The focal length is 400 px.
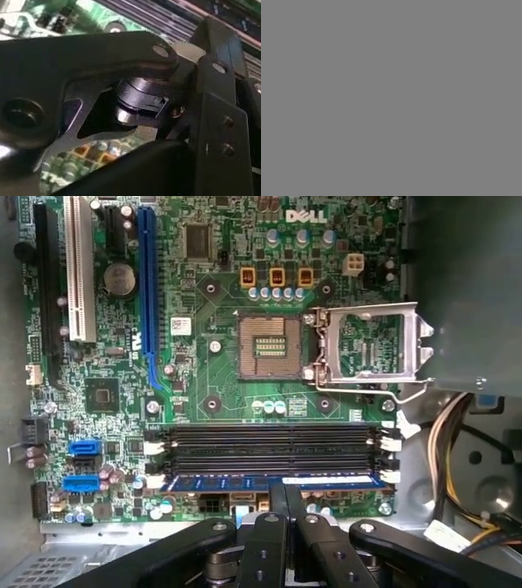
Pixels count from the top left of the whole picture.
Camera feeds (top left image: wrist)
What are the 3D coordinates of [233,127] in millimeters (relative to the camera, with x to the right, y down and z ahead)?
(24, 7, 90)

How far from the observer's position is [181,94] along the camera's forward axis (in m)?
0.114

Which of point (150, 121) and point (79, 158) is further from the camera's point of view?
point (79, 158)

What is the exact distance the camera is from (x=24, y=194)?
0.240ft

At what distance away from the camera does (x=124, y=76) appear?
0.101 m

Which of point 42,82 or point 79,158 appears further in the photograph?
point 79,158

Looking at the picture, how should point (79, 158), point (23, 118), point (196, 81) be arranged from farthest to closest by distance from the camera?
point (79, 158) > point (196, 81) > point (23, 118)

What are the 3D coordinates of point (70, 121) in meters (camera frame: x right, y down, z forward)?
(-0.014, 0.005, 0.097)

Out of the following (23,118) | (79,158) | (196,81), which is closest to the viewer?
(23,118)

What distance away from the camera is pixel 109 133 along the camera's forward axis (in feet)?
0.359

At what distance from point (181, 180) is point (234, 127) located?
19 millimetres

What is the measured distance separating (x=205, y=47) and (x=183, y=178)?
0.227 feet

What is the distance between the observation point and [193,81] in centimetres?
11.3

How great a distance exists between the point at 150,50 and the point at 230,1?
0.100 m

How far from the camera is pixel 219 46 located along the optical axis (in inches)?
5.40

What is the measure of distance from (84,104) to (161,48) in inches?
1.20

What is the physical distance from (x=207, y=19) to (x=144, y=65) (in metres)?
0.058

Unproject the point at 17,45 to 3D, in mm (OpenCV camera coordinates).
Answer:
(-24, -11, 89)

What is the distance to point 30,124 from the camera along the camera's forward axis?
75 mm

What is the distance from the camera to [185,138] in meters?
0.097

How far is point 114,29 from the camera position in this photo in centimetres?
21.9
